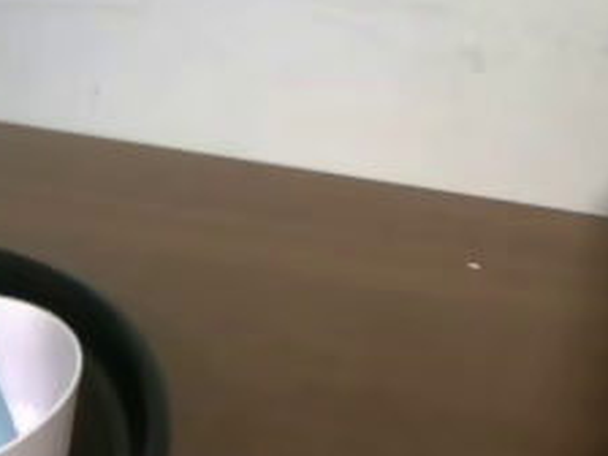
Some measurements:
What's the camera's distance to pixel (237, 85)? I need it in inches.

around 25.2 inches

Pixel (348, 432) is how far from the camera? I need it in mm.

around 387 millimeters

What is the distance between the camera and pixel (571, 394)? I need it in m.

around 0.408 meters

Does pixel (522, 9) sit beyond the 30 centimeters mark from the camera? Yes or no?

yes

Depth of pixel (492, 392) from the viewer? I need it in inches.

around 16.2 inches

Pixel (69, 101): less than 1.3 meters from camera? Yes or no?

yes

